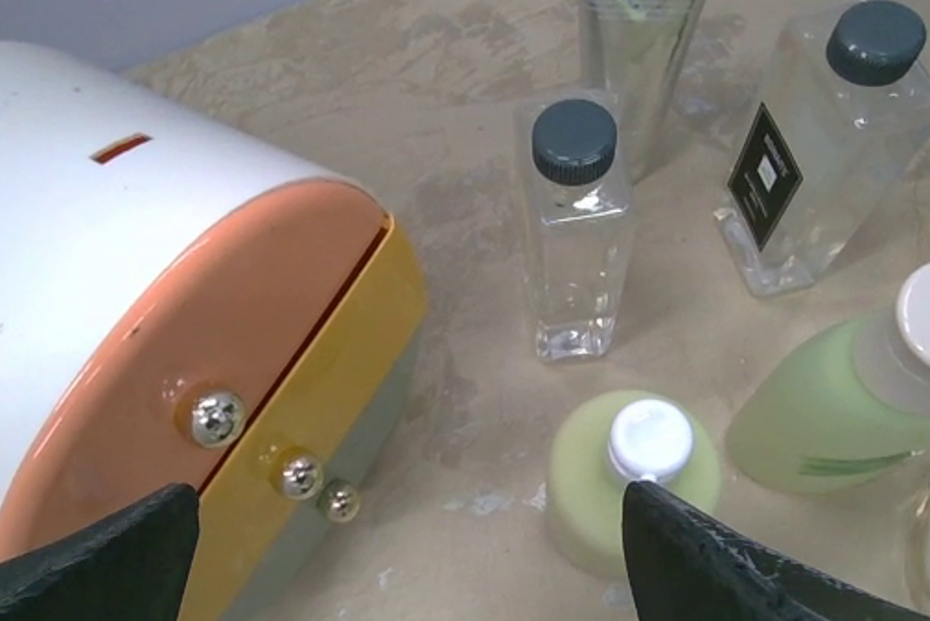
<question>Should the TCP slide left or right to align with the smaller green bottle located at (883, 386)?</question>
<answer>Right.</answer>
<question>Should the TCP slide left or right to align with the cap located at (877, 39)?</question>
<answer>Right.</answer>
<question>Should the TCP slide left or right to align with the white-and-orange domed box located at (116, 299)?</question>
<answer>Left.</answer>
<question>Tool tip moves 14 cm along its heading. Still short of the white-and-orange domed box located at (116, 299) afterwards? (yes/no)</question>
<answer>No.</answer>
